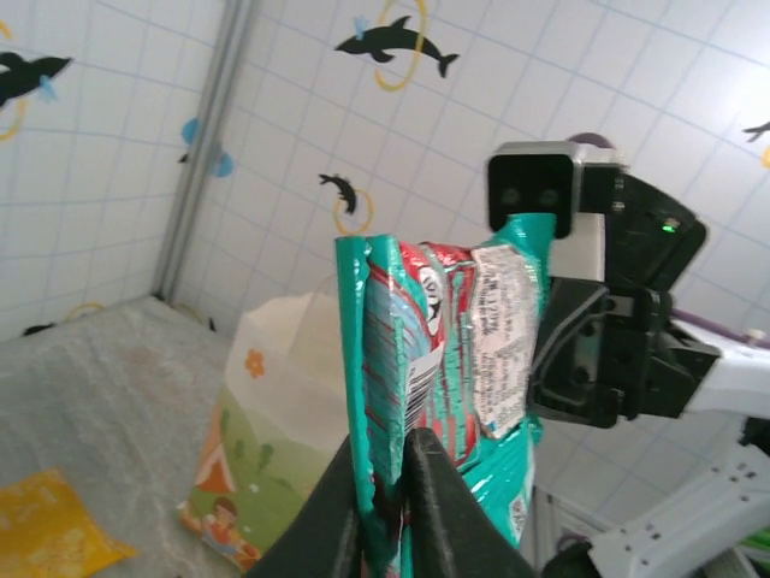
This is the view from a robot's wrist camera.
gripper tip distance to the teal packet:
2.9 cm
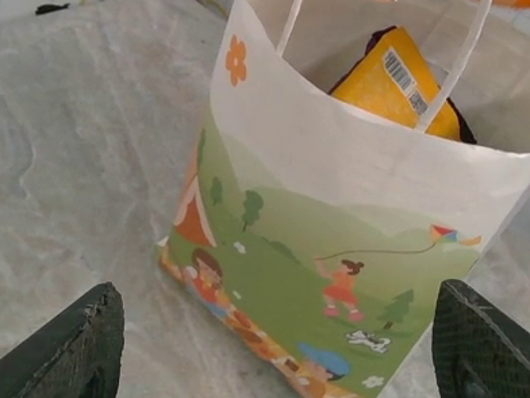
gripper tip distance to the small packet near 391,84:
25.7 cm
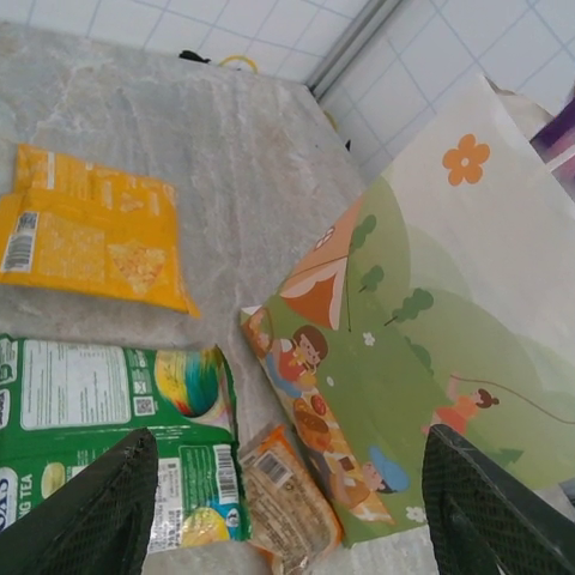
gripper tip distance to the green packet:
21.7 cm
